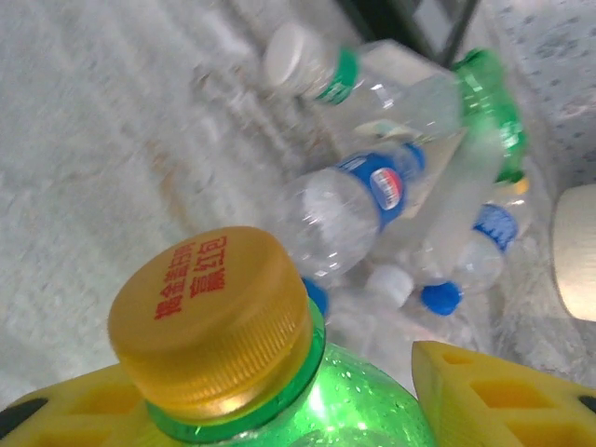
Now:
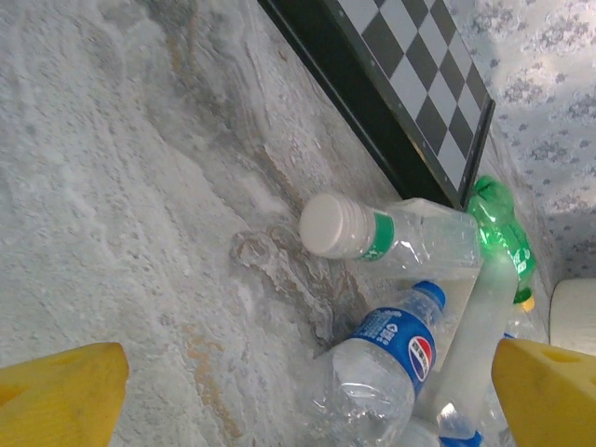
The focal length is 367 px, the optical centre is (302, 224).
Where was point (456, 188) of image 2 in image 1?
[437, 51]
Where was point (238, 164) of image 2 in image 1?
out of view
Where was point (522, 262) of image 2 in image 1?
[512, 136]
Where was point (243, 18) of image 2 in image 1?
out of view
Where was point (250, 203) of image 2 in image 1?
[212, 40]
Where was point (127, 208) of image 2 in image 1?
[80, 18]
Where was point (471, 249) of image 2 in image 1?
[449, 104]
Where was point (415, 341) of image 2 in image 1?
[382, 171]
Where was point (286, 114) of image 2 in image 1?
out of view
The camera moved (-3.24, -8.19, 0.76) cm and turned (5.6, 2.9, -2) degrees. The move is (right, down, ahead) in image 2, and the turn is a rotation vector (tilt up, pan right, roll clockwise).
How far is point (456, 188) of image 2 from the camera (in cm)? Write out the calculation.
In image 1: (437, 51)
Lens distortion: small
With the camera's turn undone = (437, 51) rotated by (-5.6, -2.9, 2) degrees = (417, 100)
Shift in y = 100 - 188 = -88 px
Pixels from centre = 100 - 224 = -124 px
Depth = (focal length * move down - pixels from centre * move ahead) / shift = (367 * (-8.19) - (-124) * 0.76) / (-88) = (-3005.73 - (-94.24)) / (-88) = -2911.49 / (-88) = 33.1 cm
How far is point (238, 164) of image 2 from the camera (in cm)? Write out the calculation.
In image 1: out of view, so can't triangulate
Estimated depth: about 22.5 cm
